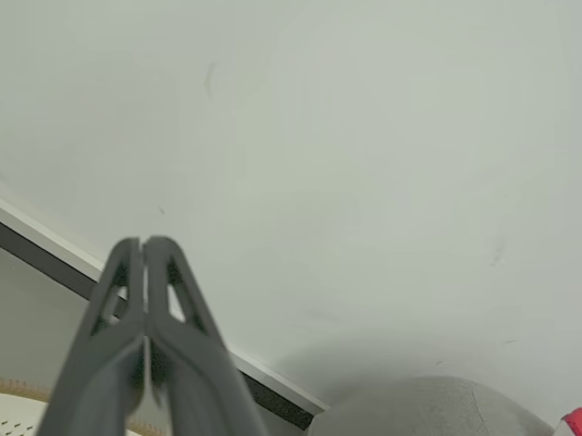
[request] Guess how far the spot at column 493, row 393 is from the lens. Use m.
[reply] Its depth is about 0.744 m.
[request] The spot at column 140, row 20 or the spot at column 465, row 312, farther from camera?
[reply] It's the spot at column 465, row 312.
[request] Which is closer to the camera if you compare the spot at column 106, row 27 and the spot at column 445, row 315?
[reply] The spot at column 106, row 27 is closer to the camera.
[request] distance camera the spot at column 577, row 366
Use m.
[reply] Estimated at 0.944 m.
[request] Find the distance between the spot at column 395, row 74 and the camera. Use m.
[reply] Its depth is about 0.618 m.
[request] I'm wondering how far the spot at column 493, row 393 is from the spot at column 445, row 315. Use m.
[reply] Close to 0.133 m.
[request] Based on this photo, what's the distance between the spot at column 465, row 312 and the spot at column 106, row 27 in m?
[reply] Best guess: 0.631 m.
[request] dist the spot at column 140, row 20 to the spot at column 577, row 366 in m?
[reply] About 0.827 m, straight-line.
